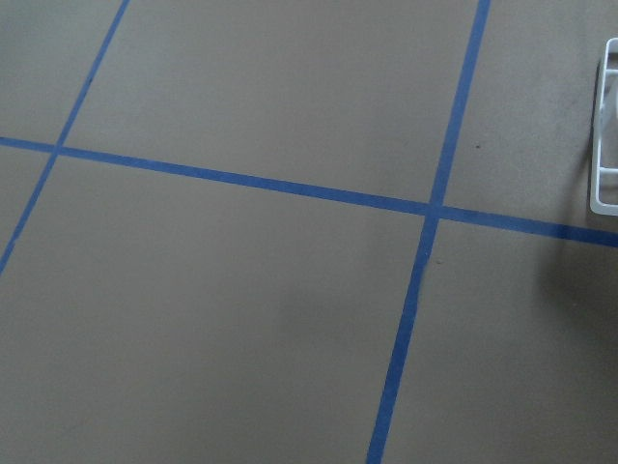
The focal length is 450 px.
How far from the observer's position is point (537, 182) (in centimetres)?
31.8

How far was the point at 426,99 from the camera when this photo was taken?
1.197 feet

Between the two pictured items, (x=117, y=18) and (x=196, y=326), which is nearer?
(x=196, y=326)

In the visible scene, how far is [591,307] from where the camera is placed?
0.927 feet

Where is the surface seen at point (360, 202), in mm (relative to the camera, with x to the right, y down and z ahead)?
(40, -22, 352)

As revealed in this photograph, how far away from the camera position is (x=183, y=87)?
44.8cm

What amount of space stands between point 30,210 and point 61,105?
124 millimetres

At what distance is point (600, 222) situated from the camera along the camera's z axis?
297mm

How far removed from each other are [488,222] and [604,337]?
10.0 centimetres

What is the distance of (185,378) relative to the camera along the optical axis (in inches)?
13.60

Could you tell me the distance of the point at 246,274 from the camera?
1.182 feet

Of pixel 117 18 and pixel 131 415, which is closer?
pixel 131 415

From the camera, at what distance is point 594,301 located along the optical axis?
0.929 ft

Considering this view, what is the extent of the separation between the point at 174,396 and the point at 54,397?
115 millimetres

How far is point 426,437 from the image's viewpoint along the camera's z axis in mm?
285

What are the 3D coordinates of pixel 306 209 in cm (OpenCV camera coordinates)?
(-0.3, -1.7, 36.4)

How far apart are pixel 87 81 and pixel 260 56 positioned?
0.686 feet

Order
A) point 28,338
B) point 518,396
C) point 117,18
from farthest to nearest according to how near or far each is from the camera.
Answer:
point 117,18 → point 28,338 → point 518,396

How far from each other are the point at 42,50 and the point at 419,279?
52.2 centimetres

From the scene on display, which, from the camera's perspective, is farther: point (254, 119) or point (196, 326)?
point (254, 119)

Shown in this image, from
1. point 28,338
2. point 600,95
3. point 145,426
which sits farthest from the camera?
point 28,338

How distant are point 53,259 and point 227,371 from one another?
21.6cm

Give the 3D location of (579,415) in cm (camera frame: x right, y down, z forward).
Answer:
(16.1, 11.0, 26.6)
